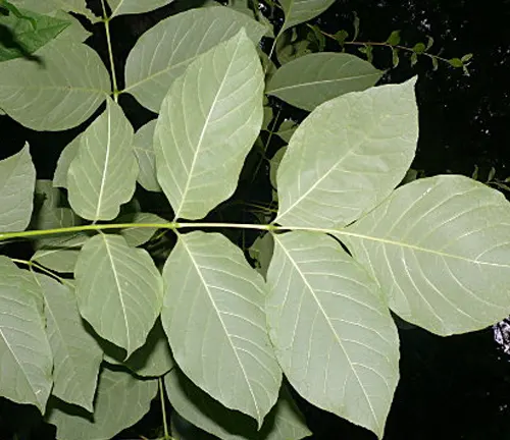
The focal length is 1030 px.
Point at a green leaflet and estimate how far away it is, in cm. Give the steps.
Pixel: (220, 323)
Edge pixels: (188, 233), (259, 425)
Size in pixels = √((259 − 188)² + (425 − 233)²) = 205 px
Actual size ≈ 11.0 cm
Distance = focal length × actual size ÷ size in pixels = 1030 × 11.0 ÷ 205 = 55.3 cm
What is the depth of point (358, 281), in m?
0.553
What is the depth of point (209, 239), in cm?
56.7
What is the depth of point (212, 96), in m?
0.553
